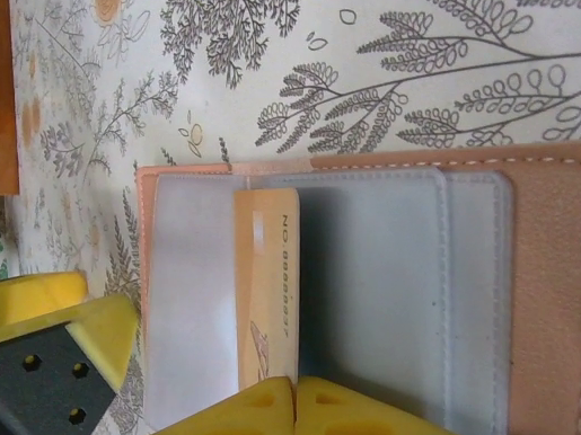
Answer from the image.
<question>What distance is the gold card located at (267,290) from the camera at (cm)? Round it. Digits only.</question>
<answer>9</answer>
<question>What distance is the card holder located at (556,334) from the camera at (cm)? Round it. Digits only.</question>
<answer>6</answer>
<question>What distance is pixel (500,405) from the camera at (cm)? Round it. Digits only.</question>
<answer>7</answer>
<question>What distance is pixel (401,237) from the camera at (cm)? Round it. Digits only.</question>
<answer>8</answer>
